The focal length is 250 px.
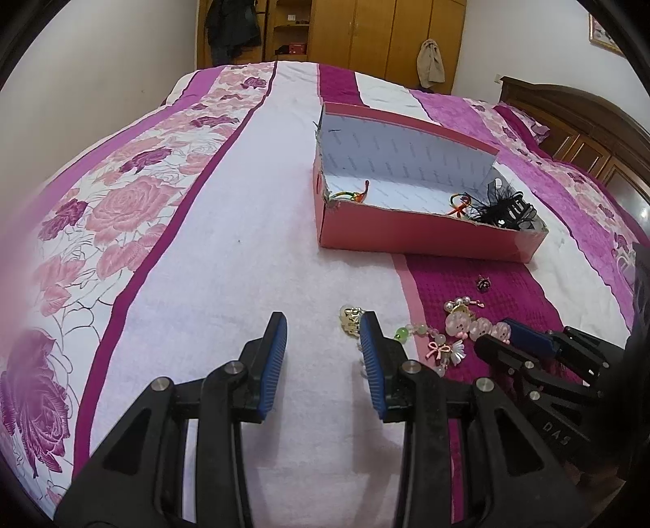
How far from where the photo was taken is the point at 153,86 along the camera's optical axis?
57.47 inches

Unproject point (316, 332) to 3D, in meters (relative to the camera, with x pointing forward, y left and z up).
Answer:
(0.144, 0.003, -0.044)

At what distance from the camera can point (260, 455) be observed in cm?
8.9

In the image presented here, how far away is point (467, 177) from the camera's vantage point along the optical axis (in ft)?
1.050

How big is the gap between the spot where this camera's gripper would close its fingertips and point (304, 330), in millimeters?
19

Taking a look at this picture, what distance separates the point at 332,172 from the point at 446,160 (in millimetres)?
166

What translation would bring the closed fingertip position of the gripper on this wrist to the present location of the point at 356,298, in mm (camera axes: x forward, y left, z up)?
(36, -24, 8)

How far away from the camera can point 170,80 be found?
5.546ft

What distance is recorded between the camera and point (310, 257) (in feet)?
0.620

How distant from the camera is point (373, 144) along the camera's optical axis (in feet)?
0.954

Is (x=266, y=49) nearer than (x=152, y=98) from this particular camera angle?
No

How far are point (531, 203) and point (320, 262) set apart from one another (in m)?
0.464

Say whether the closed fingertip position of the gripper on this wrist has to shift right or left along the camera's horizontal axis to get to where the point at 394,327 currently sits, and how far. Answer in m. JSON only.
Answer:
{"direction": "right", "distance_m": 0.048}

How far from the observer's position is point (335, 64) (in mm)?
1897

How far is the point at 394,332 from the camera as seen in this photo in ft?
0.490

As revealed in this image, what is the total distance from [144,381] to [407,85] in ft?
9.430

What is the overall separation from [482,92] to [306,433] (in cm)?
262.5

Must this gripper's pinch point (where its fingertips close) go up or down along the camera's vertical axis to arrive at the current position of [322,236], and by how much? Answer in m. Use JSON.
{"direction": "up", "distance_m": 0.052}

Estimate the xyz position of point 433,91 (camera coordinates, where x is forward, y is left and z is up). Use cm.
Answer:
(202.1, -120.3, 178.5)

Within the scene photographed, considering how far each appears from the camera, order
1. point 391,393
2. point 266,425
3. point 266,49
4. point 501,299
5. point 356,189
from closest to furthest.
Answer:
1. point 391,393
2. point 266,425
3. point 501,299
4. point 356,189
5. point 266,49

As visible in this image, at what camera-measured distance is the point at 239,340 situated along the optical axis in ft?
0.437

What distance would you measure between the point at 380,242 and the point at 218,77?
1.118 metres

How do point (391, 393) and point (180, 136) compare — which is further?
point (180, 136)

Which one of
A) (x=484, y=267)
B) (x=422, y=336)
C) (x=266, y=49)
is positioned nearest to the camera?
(x=422, y=336)

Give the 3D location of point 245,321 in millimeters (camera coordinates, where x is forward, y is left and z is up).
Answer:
(143, 46, -38)

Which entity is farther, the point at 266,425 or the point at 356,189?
the point at 356,189

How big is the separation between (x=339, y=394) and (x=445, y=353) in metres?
0.074
